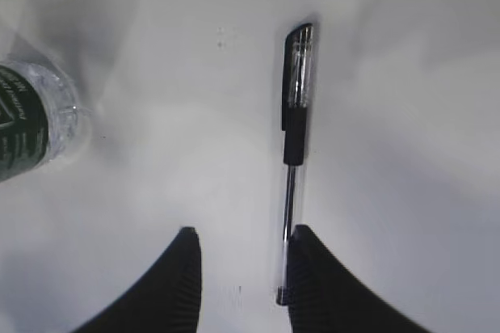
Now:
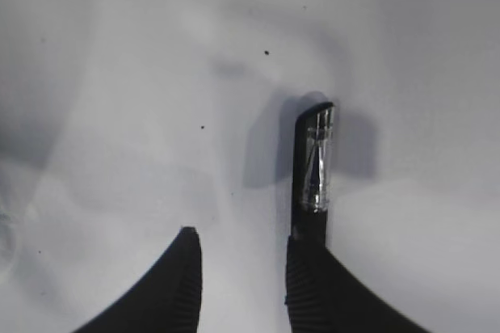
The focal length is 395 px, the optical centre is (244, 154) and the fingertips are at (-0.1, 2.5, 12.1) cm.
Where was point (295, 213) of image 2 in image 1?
[283, 109]
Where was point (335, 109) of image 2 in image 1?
[315, 26]
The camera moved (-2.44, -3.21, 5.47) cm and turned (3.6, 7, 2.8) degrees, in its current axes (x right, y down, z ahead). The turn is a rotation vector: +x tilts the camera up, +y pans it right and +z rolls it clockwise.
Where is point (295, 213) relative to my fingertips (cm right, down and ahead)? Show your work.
Same point in image 1: (283, 109)
Lens distortion: small
With the camera's turn undone = (283, 109) rotated by (-3.6, -7, -2.8) degrees = (233, 133)
Shift in y = 133 - 213 = -80 px
Pixels from centre = 133 - 154 = -21 px
Depth = (focal length * move down - pixels from centre * move ahead) / shift = (395 * (-3.21) - (-21) * 5.47) / (-80) = (-1267.95 - (-114.87)) / (-80) = -1153.08 / (-80) = 14.4 cm
Right of the camera = (x - centre x) * depth / focal length = (295 - 244) * 14.4 / 395 = 1.9 cm
Down from the camera = (y - centre y) * depth / focal length = (213 - 154) * 14.4 / 395 = 2.2 cm
Offset = (right, down, depth) - fingertips = (1.9, 2.2, 14.4) - (-0.1, 2.5, 12.1) = (2.0, -0.3, 2.3) cm
If I closed now, would that point be between the fingertips? no
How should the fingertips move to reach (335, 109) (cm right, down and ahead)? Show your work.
Same point in image 1: (315, 26)
Lens distortion: small
With the camera's turn undone = (315, 26) rotated by (-3.6, -7, -2.8) degrees = (260, 52)
Shift in x = 260 - 335 = -75 px
Pixels from centre = 260 - 244 = 16 px
Depth = (focal length * move right - pixels from centre * move ahead) / shift = (395 * (-2.44) - 16 * 5.47) / (-75) = (-963.8 - 87.52) / (-75) = -1051.32 / (-75) = 14.0 cm
Right of the camera = (x - centre x) * depth / focal length = (335 - 244) * 14.0 / 395 = 3.2 cm
Down from the camera = (y - centre y) * depth / focal length = (109 - 154) * 14.0 / 395 = -1.6 cm
Offset = (right, down, depth) - fingertips = (3.2, -1.6, 14.0) - (-0.1, 2.5, 12.1) = (3.3, -4.1, 1.9) cm
If I closed now, would that point be between the fingertips? no
